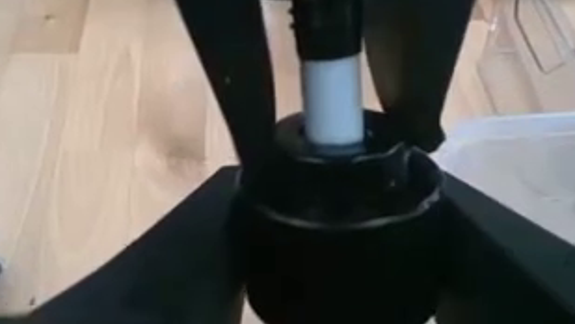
The point at (164, 243) — depth, in mm? No need to be exact.
76
I want to know how far the point at (79, 224) is from the camera. In mm, please. No need to be exact.
351
what is distance of the point at (40, 151) to the camera
In mm, please. No need to be exact.
377
Find the distance between the point at (397, 38) and the camera. In mm, please. No need to be exact.
86
Which is the more faraway one, the point at (343, 205) or the point at (53, 81)?
point at (53, 81)
Report the depth value at the point at (79, 257). In mm, please. No need to be exact.
339
